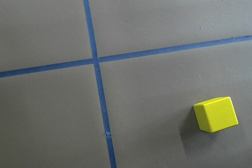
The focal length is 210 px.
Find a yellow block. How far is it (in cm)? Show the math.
Position in the image: (215, 114)
Edge pixels: (197, 120), (234, 109)
Apparent span = √((234 - 197)² + (120 - 109)²) = 39 px
Real span ≈ 6.7 cm
Distance from the camera = focal length × real span / apparent span = 210 × 6.7 / 39 = 36.1 cm
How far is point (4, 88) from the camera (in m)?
0.361
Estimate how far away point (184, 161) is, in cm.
38.5
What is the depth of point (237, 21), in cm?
41.3
